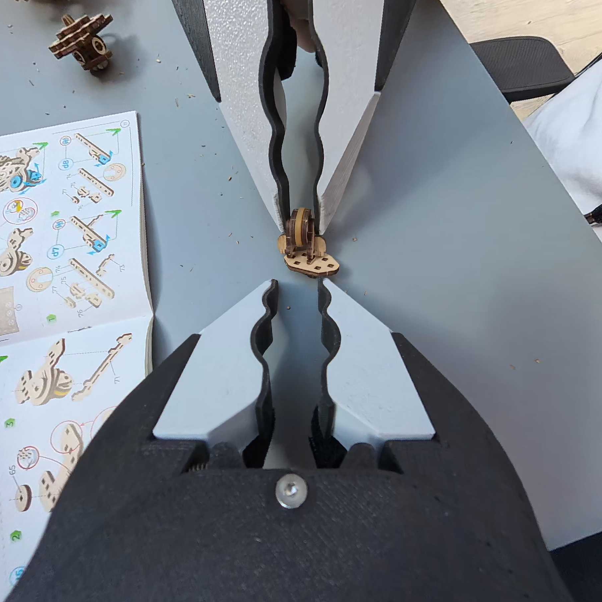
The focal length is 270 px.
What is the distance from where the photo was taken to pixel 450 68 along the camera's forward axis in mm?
201

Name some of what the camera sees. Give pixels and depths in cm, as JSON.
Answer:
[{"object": "flat slotted plate", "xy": [311, 264], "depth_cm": 14.8}, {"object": "grey table", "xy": [463, 262], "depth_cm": 16.0}]

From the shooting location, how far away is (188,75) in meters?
0.20

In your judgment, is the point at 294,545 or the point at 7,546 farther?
the point at 7,546

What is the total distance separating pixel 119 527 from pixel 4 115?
0.967ft

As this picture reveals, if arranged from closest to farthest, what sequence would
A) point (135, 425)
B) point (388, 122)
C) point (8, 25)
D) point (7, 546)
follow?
point (135, 425) → point (7, 546) → point (388, 122) → point (8, 25)

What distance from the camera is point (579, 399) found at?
137 mm

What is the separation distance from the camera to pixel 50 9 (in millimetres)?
226

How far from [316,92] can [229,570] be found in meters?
0.25

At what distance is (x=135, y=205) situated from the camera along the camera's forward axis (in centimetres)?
16.8

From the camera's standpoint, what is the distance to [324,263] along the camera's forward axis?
14.8cm

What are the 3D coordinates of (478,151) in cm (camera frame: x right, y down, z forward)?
(11.9, -10.0, 18.1)

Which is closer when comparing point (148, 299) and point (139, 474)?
point (139, 474)

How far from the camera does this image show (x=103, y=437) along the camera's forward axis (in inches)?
2.47

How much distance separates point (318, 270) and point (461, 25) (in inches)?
73.36

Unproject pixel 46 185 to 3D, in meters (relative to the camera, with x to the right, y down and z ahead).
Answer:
(-0.167, -0.076, 0.176)

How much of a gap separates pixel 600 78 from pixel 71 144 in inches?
15.68

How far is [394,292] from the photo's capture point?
155mm
